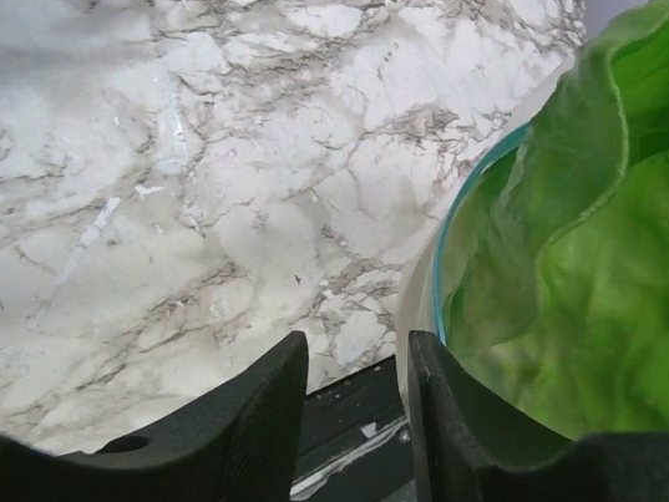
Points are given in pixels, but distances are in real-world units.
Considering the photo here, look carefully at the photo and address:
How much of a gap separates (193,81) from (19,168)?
12.0 centimetres

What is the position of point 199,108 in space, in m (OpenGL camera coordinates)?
(-0.089, 0.095, -0.377)

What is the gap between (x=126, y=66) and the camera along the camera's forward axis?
348 millimetres

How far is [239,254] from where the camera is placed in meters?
0.395

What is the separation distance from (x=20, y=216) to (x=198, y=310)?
0.118 m

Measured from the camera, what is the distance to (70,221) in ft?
1.078

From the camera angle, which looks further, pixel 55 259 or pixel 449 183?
pixel 449 183

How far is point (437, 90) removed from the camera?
52.4 centimetres

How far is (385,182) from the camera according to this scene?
48.3cm

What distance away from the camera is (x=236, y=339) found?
0.394m

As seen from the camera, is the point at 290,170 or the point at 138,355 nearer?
the point at 138,355

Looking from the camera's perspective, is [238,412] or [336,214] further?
[336,214]

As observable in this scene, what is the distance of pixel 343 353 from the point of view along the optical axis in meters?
0.454

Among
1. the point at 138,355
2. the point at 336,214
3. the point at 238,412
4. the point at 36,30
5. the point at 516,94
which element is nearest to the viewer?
the point at 238,412

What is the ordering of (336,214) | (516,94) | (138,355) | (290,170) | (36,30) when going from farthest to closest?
(516,94) > (336,214) > (290,170) > (138,355) > (36,30)

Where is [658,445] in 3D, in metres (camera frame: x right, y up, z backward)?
(0.021, -0.012, -0.032)

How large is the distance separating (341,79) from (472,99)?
0.572 feet

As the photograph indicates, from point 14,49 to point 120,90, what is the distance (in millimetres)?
56

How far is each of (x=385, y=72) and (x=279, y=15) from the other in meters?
0.111

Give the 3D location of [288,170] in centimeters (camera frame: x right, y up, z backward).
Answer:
(-3.4, 6.1, -42.0)

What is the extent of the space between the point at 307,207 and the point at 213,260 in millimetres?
89

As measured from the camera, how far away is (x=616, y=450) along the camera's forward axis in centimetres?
3.2

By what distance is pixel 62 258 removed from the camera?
12.85 inches
